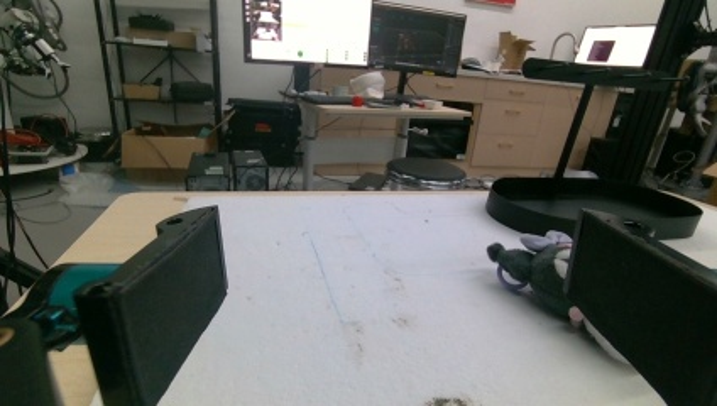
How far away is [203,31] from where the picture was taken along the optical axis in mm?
2709

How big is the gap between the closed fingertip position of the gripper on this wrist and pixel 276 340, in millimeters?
157

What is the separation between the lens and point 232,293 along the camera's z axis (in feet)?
0.91

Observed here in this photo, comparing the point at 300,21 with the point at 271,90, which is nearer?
the point at 300,21

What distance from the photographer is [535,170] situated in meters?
3.18

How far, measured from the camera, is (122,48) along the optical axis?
2.68 meters

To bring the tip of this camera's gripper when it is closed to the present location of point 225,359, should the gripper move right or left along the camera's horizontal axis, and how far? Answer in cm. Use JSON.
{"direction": "left", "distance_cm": 8.8}

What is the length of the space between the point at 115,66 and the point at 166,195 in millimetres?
2865

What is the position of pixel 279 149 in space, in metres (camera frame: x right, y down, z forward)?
(-0.605, -0.404, 2.816)

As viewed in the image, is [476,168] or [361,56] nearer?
[361,56]

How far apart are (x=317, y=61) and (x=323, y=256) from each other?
1561 millimetres

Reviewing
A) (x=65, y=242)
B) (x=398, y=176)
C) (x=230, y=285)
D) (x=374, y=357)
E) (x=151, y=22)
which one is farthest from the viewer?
(x=151, y=22)

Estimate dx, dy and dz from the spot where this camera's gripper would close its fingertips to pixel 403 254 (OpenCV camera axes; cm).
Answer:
(3.3, 4.3, 24.1)

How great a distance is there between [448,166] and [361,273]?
1237 millimetres

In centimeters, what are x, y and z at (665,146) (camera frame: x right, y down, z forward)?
(281.6, -51.6, 334.5)

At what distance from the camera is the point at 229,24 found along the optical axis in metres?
2.72

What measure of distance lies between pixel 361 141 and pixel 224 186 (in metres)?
0.88

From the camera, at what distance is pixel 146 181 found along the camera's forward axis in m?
2.31

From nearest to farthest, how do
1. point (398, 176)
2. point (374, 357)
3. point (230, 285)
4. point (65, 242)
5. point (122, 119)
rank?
point (374, 357) < point (230, 285) < point (398, 176) < point (65, 242) < point (122, 119)

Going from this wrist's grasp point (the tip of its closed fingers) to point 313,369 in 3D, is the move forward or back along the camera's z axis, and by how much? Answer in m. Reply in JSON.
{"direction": "forward", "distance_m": 0.100}

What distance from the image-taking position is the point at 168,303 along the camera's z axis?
64 millimetres

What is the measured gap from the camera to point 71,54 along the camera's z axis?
8.332ft

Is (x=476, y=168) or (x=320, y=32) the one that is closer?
(x=320, y=32)

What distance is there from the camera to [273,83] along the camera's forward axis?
2.93 meters

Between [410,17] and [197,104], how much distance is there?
5.885ft

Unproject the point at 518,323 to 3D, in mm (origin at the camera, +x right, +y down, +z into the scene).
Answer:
(117, 89, 268)

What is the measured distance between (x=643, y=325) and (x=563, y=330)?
0.716 ft
